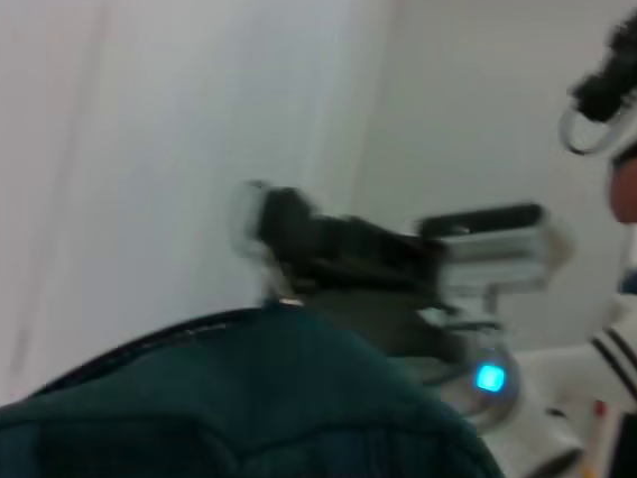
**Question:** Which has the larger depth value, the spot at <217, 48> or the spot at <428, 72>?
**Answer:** spot at <428, 72>

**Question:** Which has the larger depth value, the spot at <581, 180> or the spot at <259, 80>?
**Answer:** spot at <581, 180>

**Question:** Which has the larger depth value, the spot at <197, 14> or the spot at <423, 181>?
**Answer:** spot at <423, 181>

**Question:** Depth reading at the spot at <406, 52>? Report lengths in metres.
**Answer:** 1.44

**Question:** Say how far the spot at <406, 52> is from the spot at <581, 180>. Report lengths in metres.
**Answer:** 0.44

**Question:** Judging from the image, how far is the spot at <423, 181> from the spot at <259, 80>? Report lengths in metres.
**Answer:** 0.58

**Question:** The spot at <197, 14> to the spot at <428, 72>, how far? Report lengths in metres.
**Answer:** 0.77

